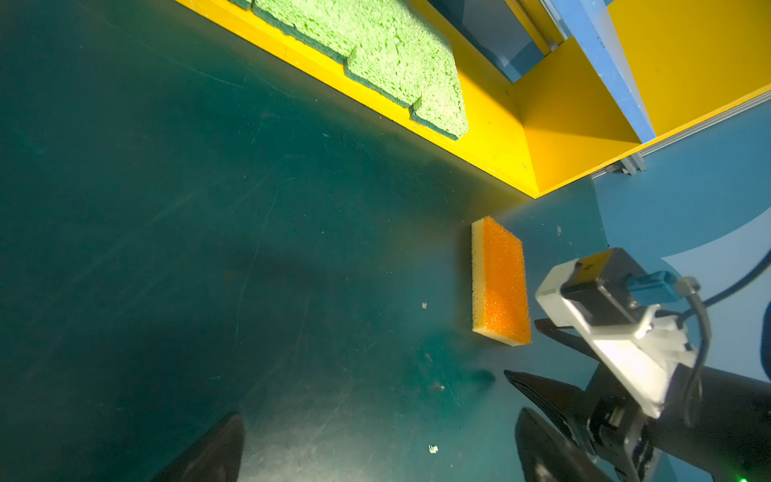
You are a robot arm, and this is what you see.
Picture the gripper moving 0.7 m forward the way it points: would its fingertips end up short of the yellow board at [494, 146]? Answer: no
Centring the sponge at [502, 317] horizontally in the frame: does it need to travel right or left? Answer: left
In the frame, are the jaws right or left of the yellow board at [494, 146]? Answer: left
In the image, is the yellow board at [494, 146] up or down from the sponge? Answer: up
